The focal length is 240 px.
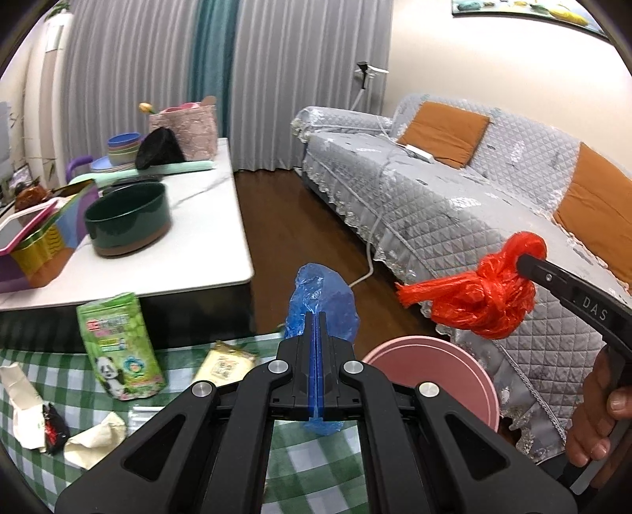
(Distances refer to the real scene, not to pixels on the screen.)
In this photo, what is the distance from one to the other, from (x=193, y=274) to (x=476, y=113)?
150.1 centimetres

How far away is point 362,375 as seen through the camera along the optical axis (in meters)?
0.075

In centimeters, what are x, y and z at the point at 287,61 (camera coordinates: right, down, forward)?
(-23.5, -158.9, 148.9)

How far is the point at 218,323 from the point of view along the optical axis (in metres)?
0.267

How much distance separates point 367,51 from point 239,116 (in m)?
1.315

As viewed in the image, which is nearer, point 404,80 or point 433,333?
point 433,333

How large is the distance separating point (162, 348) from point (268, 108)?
196.9cm

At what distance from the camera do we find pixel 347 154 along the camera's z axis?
1021 millimetres

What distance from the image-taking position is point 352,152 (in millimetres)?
993

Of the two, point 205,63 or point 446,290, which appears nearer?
point 446,290

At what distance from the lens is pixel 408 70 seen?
1473 mm

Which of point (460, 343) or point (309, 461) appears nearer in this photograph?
point (309, 461)

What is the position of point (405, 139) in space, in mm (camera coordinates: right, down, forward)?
(534, -710, 1274)

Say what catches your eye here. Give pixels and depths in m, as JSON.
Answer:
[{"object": "blue bag", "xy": [322, 301], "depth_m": 0.131}]

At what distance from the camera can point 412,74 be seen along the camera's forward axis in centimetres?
145.0

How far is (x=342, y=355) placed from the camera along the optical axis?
92 mm

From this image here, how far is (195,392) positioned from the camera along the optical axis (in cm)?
6.1

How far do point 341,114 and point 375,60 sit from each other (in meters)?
0.963
